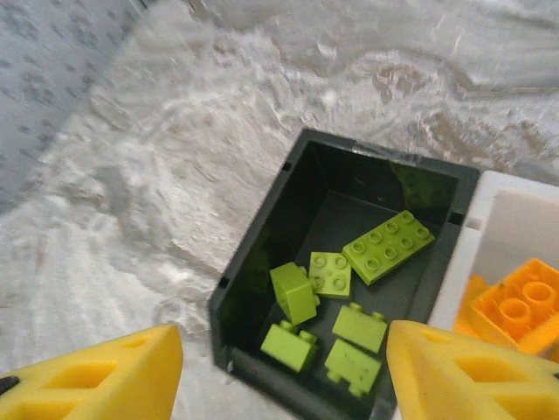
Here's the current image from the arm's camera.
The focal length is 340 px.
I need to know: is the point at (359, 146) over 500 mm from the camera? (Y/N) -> N
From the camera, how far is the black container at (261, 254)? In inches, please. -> around 9.3 in
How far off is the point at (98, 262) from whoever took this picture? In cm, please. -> around 36.0 cm
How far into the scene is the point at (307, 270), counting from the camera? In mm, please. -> around 282 mm
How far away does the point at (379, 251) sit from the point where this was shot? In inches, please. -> around 9.9 in
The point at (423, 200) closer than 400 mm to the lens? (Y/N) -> Y
